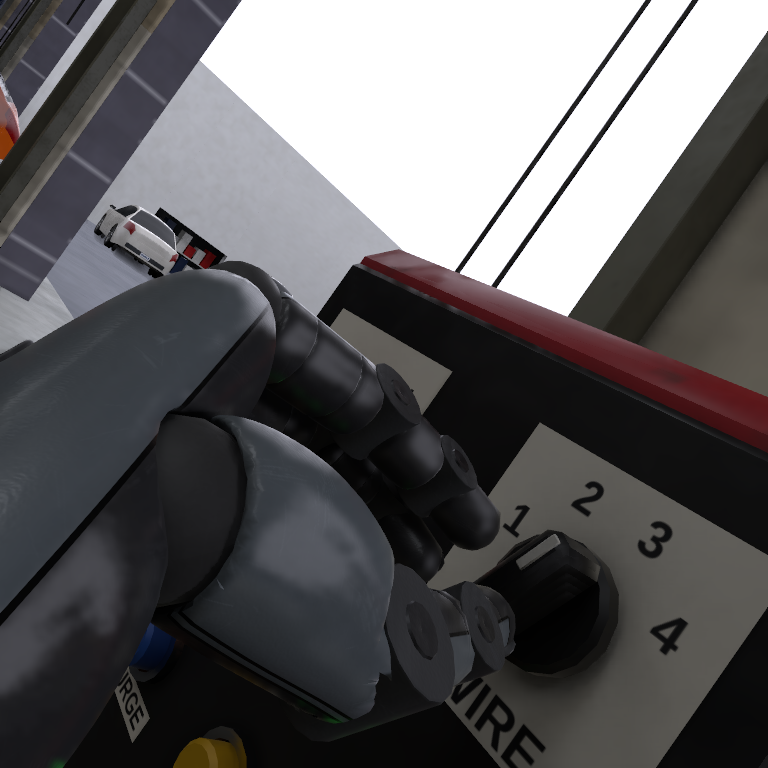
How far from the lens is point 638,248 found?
4.199ft

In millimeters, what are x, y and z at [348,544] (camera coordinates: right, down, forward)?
(-5, 22, 96)

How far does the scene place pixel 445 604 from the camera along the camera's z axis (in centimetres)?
13.3

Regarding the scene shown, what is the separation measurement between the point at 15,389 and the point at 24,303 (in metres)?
6.325

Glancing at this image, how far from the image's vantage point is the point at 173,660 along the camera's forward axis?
30.8 cm

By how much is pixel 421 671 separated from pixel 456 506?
6.9 centimetres

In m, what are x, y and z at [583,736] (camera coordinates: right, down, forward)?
(0.053, 0.094, 0.188)

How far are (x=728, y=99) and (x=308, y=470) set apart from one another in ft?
4.834

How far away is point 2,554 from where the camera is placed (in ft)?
0.198

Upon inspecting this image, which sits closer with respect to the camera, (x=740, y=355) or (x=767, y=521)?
(x=767, y=521)

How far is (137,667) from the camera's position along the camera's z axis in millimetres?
309

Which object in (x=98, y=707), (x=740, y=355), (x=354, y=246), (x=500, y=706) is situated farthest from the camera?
(x=354, y=246)

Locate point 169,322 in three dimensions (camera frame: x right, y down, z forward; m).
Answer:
(-0.031, -0.009, 0.101)

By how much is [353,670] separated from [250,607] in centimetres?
2.2

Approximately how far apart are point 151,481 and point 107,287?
11103mm

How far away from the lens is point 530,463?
0.782 ft

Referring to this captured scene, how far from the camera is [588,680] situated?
0.637 ft

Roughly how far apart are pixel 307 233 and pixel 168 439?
1215.25 inches

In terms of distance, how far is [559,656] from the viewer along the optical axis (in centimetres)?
19.0

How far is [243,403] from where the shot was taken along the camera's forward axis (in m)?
0.111

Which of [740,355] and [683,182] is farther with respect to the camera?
[683,182]

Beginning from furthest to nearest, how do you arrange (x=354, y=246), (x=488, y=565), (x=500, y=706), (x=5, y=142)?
(x=354, y=246)
(x=5, y=142)
(x=488, y=565)
(x=500, y=706)
